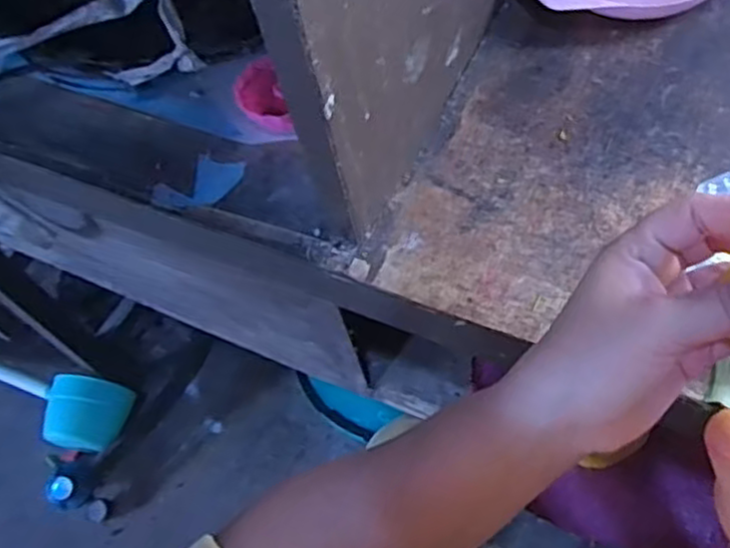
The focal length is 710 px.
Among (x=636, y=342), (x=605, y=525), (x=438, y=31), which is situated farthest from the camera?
(x=605, y=525)

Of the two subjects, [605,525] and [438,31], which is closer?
[438,31]

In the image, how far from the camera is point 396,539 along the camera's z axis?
0.317 m

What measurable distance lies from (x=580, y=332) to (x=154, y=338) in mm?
1188

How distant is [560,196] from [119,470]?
3.153 feet

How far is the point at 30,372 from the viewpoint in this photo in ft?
4.081

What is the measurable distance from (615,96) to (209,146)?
275 mm

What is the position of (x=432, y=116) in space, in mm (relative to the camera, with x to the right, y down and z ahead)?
(46, -103, 461)

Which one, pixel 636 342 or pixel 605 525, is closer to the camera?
pixel 636 342

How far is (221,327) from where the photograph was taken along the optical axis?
72.8cm

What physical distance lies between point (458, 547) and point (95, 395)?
38.42 inches

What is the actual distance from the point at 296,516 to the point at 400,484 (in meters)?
0.056

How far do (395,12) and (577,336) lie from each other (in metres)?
0.197

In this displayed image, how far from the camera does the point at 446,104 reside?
1.546 ft

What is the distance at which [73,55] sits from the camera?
0.541 metres

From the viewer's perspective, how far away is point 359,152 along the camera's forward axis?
15.00 inches

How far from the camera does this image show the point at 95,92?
0.531 meters

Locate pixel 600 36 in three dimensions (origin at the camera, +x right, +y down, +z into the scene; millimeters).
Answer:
(169, -171, 488)

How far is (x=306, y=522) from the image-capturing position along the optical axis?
32.8 cm

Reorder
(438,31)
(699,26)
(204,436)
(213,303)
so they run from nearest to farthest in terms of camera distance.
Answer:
1. (438,31)
2. (699,26)
3. (213,303)
4. (204,436)

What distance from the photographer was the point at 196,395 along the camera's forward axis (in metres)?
1.241

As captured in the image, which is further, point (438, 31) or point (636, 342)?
point (438, 31)

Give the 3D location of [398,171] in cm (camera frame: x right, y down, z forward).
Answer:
(2.2, -6.3, 43.8)
